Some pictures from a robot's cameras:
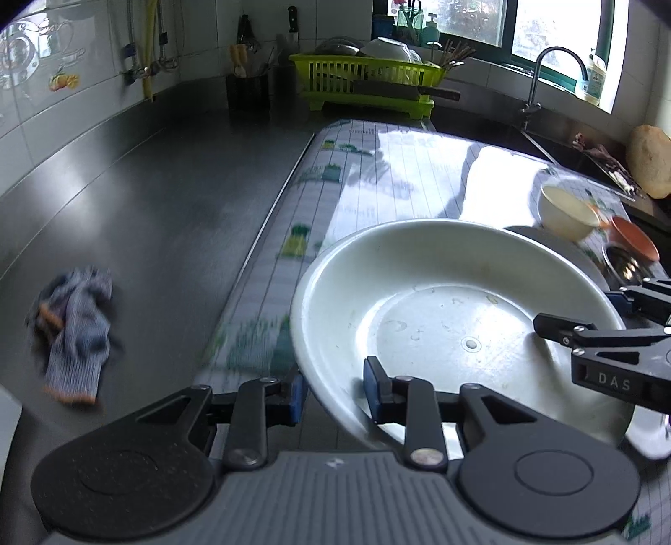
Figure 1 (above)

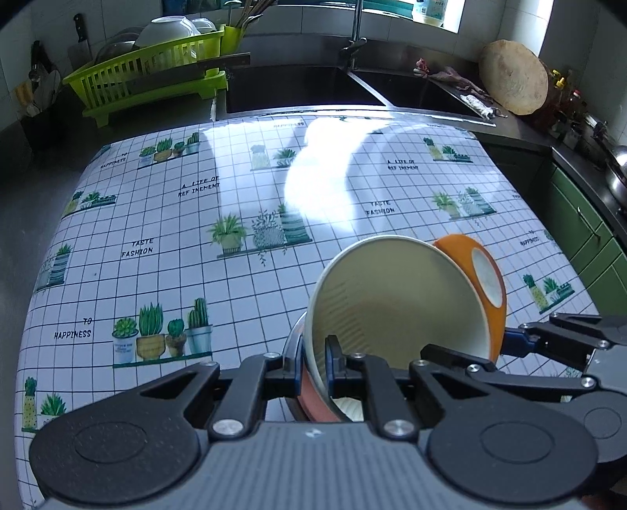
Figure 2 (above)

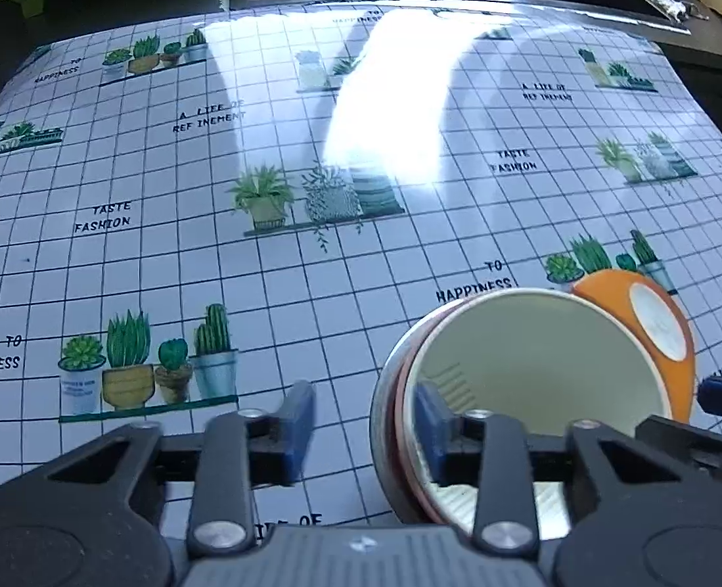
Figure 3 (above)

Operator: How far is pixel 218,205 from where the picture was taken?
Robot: 300 mm
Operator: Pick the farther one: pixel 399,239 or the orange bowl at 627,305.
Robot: pixel 399,239
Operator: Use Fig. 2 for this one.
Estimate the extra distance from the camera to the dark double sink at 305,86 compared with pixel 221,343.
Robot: 577 mm
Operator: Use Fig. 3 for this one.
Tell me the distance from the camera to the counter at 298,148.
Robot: 330 mm
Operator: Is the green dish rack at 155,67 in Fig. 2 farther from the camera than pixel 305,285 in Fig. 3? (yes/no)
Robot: yes
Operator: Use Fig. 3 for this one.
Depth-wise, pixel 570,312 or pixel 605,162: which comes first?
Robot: pixel 570,312
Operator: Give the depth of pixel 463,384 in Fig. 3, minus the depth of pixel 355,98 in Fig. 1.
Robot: -585 mm
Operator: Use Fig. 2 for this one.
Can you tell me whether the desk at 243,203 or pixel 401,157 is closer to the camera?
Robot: the desk at 243,203
